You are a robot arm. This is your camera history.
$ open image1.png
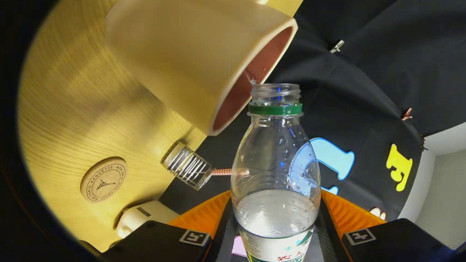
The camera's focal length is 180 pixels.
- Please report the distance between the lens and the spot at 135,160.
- Along the camera's viewing axis, the spot at 135,160 is 0.268 m out.
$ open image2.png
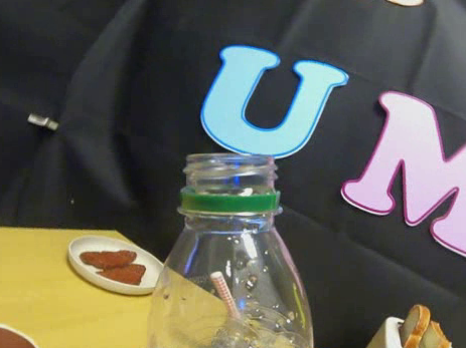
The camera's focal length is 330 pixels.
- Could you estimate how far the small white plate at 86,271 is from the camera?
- From the viewpoint of this photo, the small white plate at 86,271 is 0.482 m away.
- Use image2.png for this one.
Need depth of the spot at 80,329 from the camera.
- The spot at 80,329 sits 0.349 m from the camera.
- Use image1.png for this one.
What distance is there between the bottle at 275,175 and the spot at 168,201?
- Going straight from the bottle at 275,175 to the spot at 168,201 covers 0.653 m.
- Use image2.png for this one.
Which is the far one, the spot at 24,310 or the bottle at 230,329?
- Measured from the camera, the farther of the spot at 24,310 and the bottle at 230,329 is the spot at 24,310.
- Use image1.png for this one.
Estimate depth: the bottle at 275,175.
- The camera is separated from the bottle at 275,175 by 0.094 m.
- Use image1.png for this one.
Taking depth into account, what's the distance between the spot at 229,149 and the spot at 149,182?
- A straight line from the spot at 229,149 to the spot at 149,182 would be 0.369 m long.
